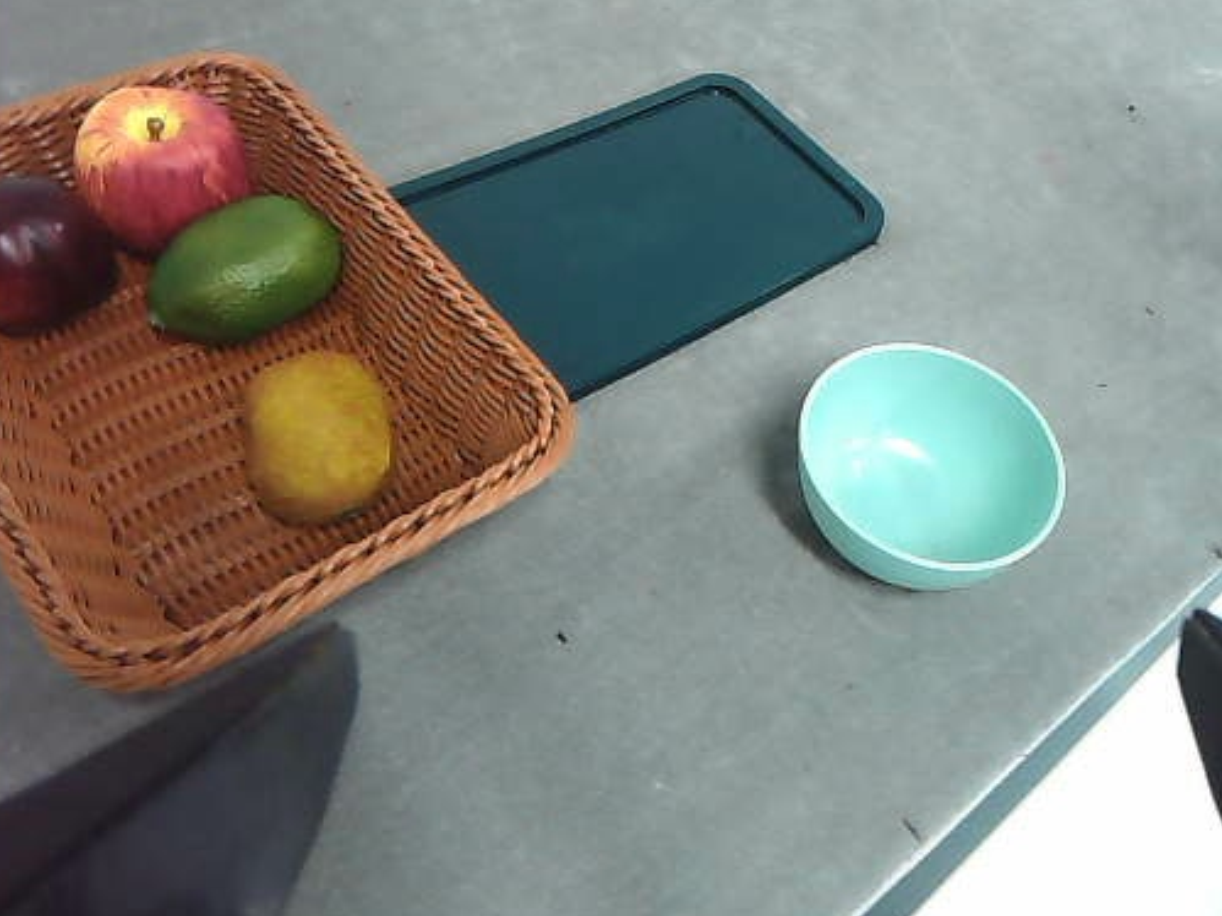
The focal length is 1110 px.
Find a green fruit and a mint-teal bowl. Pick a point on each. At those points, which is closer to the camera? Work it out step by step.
Green fruit: at (251, 263), depth: about 47.4 cm
Mint-teal bowl: at (931, 466), depth: about 52.8 cm
Comparison: 47.4 < 52.8
Closer to the camera: green fruit
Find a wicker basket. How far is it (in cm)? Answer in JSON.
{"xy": [148, 564], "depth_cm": 43.3}
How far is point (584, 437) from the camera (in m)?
0.521
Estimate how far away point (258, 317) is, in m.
0.481
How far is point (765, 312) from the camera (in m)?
0.594
